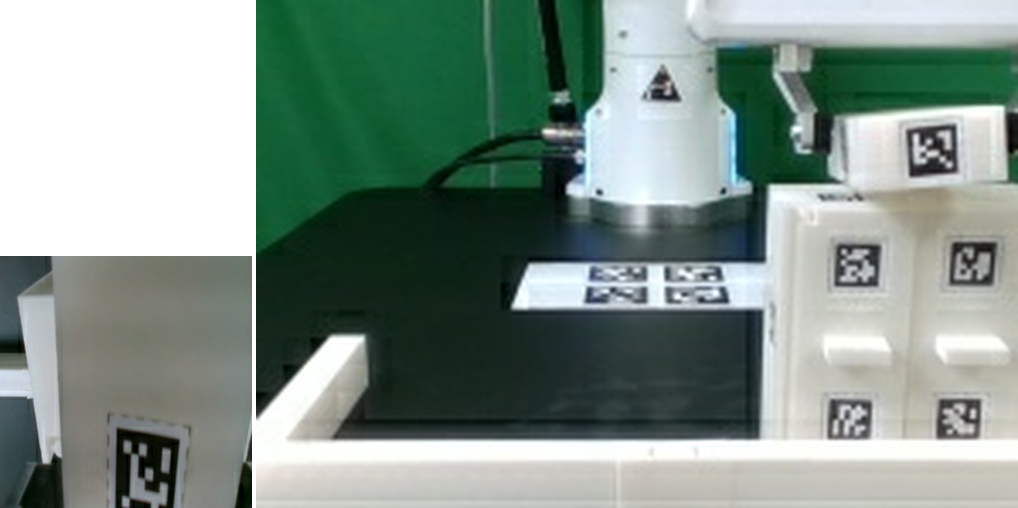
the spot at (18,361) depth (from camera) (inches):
8.7
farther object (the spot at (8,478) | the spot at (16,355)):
spot at (8,478)
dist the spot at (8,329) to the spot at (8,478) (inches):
5.7
